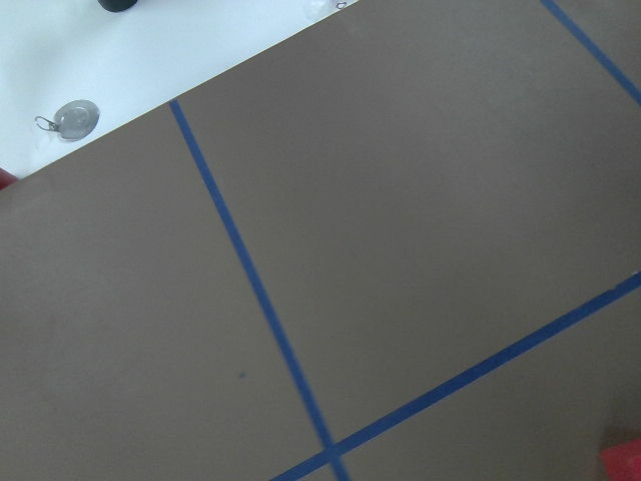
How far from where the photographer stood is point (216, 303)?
43.3 centimetres

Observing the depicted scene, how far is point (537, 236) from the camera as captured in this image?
41.6 centimetres

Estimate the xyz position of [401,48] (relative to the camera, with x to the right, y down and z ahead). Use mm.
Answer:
(86, -207, 496)

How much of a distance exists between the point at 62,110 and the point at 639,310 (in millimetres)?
693

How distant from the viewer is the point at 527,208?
0.425 metres

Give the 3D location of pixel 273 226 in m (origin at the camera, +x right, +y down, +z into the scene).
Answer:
(-0.045, -0.015, 0.450)

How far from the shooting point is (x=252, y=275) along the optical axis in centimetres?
43.7

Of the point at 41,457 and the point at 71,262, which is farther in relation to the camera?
the point at 71,262

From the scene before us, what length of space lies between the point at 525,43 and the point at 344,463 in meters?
0.442

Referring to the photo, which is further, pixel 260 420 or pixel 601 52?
pixel 601 52

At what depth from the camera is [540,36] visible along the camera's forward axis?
479mm

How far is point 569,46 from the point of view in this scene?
471 mm

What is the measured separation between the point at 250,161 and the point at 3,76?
1.453 ft

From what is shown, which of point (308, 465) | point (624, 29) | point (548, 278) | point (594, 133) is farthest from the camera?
point (624, 29)

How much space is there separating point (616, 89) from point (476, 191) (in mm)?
175

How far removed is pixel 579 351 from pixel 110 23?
2.267 feet

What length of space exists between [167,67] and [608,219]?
54.5cm

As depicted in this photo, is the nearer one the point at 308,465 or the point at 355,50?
the point at 308,465

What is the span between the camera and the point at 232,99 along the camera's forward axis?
0.502 metres

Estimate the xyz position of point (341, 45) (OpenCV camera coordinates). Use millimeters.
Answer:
(22, -215, 506)

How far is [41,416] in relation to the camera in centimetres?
41.8

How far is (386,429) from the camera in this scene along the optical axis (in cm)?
38.2

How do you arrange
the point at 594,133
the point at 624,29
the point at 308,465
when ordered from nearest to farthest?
the point at 308,465, the point at 594,133, the point at 624,29
